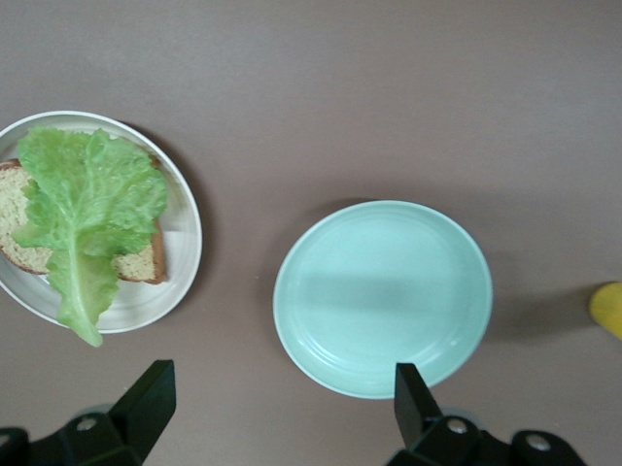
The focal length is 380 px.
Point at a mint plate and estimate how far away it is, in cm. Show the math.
Pixel: (381, 296)
Edge pixels: (276, 329), (488, 268)
Apparent size = sqrt((488 - 276)**2 + (329 - 268)**2) = 221 px
Actual size ~ 20.0 cm
Distance from the camera = focal length * actual size / apparent size = 380 * 20.0 / 221 = 34.4 cm
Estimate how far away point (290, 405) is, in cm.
40.6
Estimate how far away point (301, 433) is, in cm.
41.6
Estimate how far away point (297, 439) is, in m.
0.42
